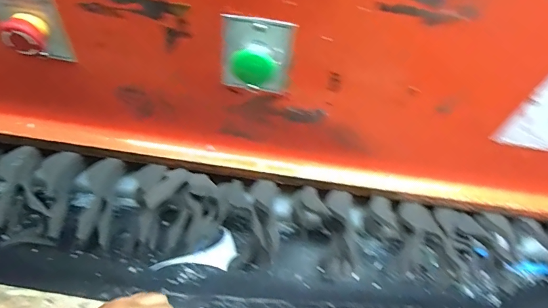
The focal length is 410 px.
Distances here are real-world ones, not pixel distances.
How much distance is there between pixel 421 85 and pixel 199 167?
0.283 metres

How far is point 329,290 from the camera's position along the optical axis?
0.546m

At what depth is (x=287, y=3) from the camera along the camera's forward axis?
13.33 inches

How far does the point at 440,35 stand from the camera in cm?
35.1

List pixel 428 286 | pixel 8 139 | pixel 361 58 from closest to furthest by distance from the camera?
pixel 361 58 < pixel 8 139 < pixel 428 286

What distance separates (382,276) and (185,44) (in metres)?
0.407

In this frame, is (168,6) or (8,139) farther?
(8,139)

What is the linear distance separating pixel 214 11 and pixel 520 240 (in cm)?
51.5

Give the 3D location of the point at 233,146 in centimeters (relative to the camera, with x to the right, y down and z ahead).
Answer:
(-5.2, -1.0, 52.6)

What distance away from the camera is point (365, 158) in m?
0.510

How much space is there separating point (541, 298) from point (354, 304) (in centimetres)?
27.6

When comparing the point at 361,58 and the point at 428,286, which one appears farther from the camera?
the point at 428,286

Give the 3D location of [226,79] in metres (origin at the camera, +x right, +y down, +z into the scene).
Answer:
(-0.047, -0.074, 0.406)

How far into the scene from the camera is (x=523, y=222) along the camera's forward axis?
566 mm

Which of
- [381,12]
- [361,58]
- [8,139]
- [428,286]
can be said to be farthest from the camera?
[428,286]

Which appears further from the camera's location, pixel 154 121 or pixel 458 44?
pixel 154 121

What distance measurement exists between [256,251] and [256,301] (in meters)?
0.068

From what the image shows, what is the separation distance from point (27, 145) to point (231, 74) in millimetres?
299

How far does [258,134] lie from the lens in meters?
0.503

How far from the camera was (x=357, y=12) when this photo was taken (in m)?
0.340

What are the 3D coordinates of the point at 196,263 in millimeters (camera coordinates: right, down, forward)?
(-103, 145, 548)

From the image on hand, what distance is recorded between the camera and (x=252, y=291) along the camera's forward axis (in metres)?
0.533

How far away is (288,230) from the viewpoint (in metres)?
0.598
